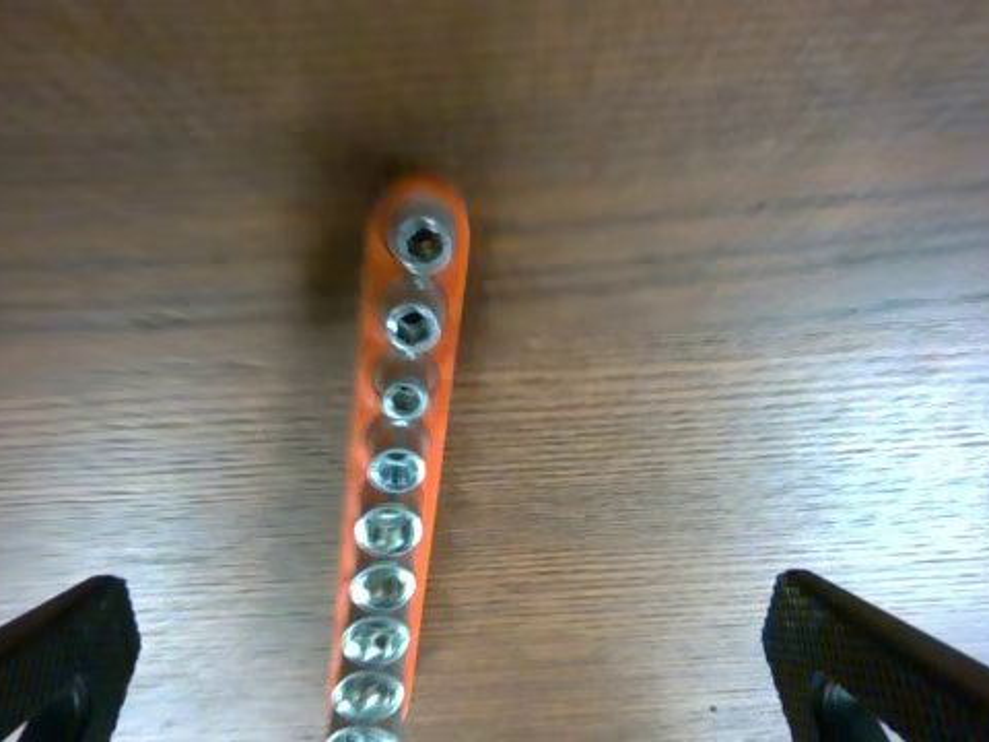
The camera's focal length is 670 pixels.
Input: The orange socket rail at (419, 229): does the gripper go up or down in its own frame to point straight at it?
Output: Up.
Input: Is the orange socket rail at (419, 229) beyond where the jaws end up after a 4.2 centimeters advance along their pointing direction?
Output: No.
